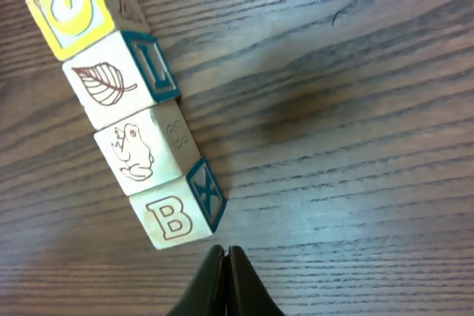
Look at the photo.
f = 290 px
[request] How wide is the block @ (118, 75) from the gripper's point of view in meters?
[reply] about 0.029 m
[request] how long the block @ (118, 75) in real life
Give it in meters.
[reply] about 0.040 m
